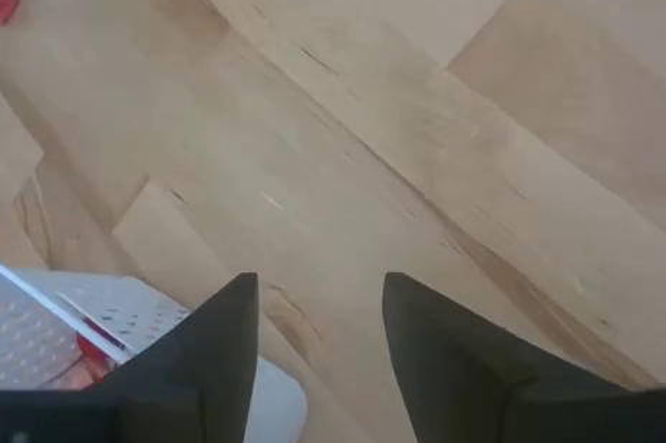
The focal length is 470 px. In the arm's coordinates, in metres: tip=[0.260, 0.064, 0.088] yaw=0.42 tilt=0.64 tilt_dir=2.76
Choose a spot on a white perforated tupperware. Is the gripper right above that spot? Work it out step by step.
White perforated tupperware: pixel (45, 337)
Spot straight below the gripper: (419, 270)
Error right in the image: about -0.179 m
Error up in the image: about -0.036 m
Image right, in the arm's axes = (cos(yaw), sin(yaw)) = (cos(0.42), sin(0.42)) = (0.913, 0.408)
Image up, in the arm's axes = (-sin(yaw), cos(yaw)) = (-0.408, 0.913)
Move = error right * image right + error up * image up = -0.179 * (0.913, 0.408) + (-0.036) * (-0.408, 0.913) = (-0.149, -0.106) m
Target = tip + move = (0.260, 0.064) + (-0.149, -0.106) = (0.111, -0.042) m
Distance to move = sqrt((-0.149)^2 + (-0.106)^2) = 0.183 m
Lined up (within 0.02 m)? 0.183 >= 0.02, so no
